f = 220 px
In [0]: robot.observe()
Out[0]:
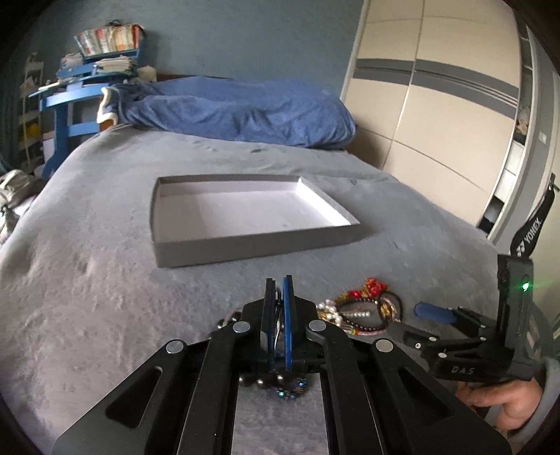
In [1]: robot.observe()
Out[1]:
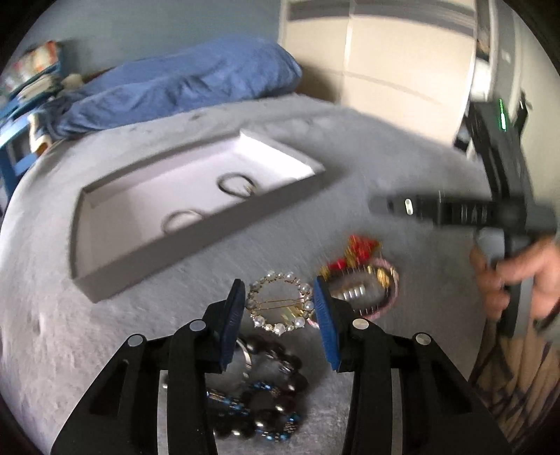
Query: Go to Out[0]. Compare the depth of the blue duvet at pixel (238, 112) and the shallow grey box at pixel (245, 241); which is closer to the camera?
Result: The shallow grey box.
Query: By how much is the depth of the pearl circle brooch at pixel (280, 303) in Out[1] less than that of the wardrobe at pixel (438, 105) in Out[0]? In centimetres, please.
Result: 87.1 centimetres.
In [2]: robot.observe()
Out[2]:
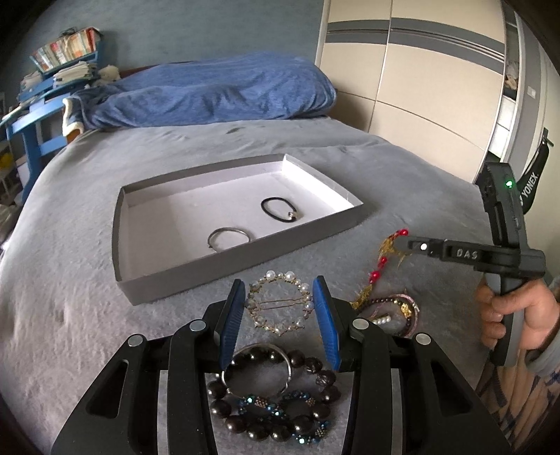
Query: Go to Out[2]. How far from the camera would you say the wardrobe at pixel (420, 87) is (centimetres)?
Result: 93.0 centimetres.
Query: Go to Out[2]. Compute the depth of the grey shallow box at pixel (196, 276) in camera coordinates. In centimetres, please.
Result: 17.7 centimetres.
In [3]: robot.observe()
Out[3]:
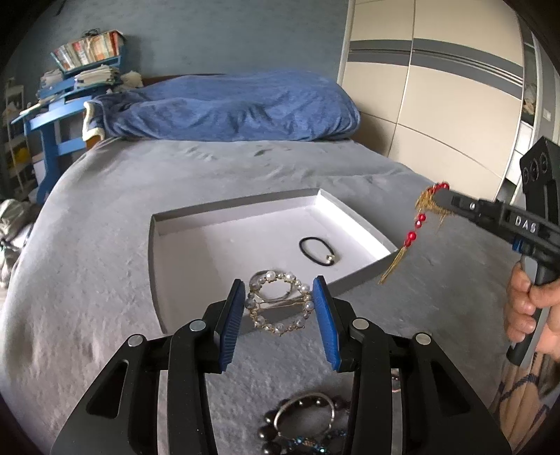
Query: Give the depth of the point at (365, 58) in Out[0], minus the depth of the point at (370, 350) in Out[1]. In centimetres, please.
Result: 142.4 centimetres.
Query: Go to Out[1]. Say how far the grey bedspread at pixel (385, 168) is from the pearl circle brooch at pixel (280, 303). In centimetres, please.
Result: 35.4 centimetres.
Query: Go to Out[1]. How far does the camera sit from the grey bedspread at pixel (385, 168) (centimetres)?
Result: 36.2 centimetres.
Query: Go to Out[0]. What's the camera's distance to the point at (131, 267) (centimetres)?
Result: 19.7 centimetres.
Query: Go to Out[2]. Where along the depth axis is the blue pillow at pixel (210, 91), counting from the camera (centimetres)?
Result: 80.3 centimetres.
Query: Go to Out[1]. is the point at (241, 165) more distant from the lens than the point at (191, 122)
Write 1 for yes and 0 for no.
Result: 0
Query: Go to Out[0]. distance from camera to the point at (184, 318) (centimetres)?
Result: 17.0 centimetres.
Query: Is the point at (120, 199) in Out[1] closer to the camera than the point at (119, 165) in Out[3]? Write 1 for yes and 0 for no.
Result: 1
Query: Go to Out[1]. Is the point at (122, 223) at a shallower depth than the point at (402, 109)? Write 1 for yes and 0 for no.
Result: 1
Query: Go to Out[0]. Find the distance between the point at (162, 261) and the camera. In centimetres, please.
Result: 20.2 centimetres.
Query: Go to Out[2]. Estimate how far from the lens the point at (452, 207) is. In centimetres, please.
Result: 39.7 centimetres.
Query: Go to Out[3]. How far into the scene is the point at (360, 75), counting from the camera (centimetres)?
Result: 147.1 centimetres.
